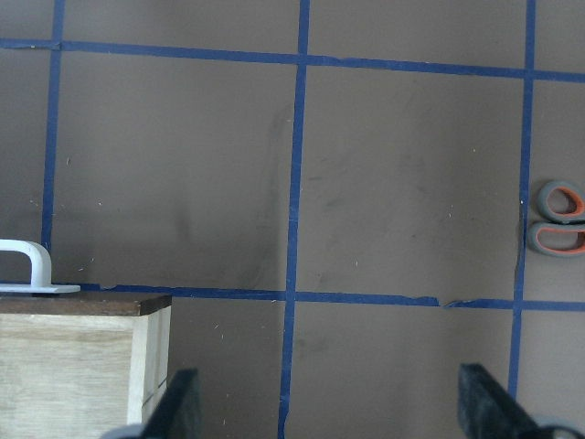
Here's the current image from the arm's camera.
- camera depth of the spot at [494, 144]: 44 cm
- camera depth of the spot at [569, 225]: 44 cm
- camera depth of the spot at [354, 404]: 44 cm
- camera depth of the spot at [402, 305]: 44 cm
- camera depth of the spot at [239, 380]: 43 cm
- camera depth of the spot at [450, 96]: 43 cm
